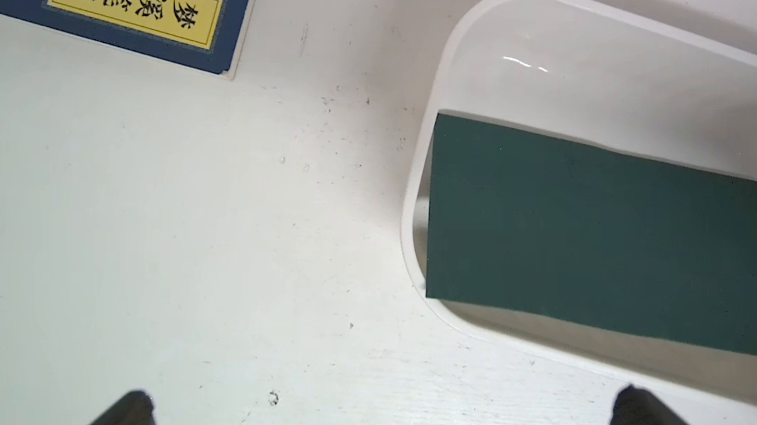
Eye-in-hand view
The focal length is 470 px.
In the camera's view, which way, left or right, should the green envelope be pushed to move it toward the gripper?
left
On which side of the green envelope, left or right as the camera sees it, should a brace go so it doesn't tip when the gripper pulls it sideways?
left
